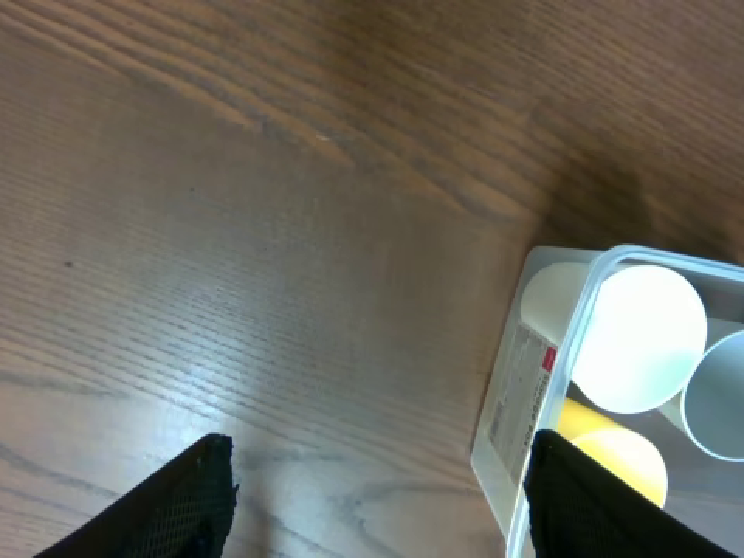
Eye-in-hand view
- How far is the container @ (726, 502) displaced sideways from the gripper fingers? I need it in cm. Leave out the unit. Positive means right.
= 28.2
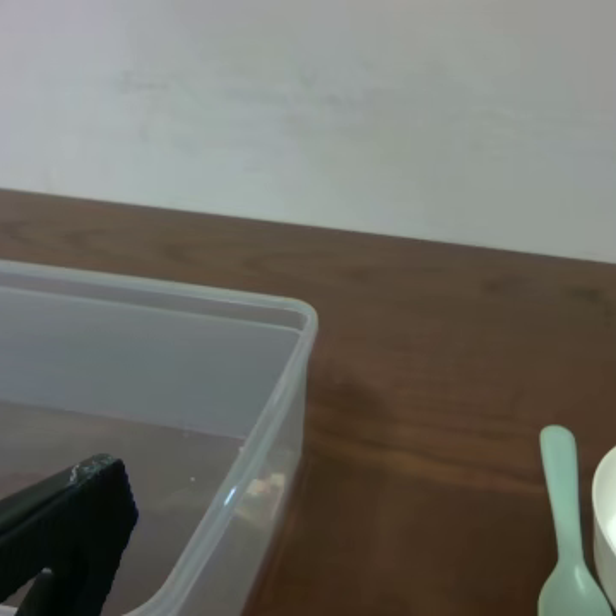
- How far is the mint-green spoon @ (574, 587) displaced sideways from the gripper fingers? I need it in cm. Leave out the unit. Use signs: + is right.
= 8.6
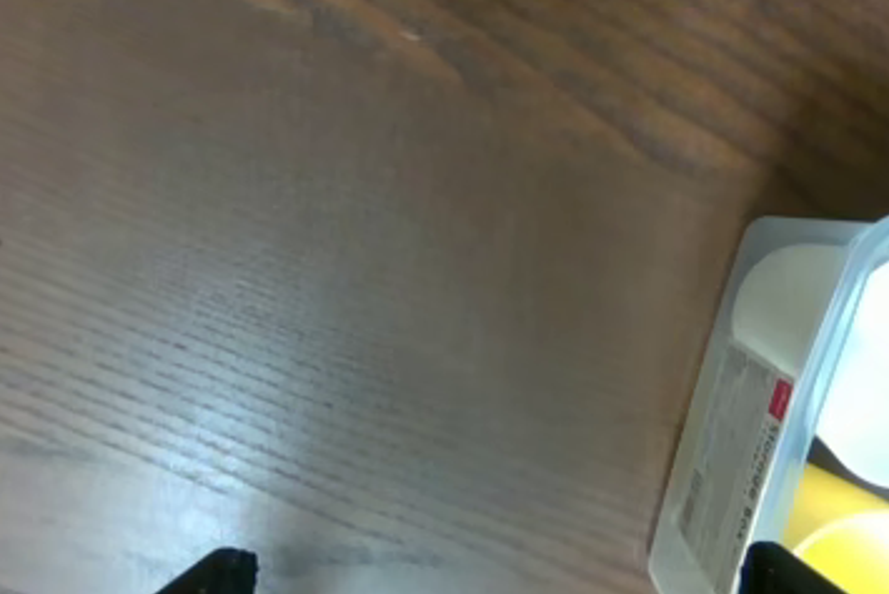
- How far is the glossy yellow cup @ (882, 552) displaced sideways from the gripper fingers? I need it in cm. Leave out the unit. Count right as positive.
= 13.6
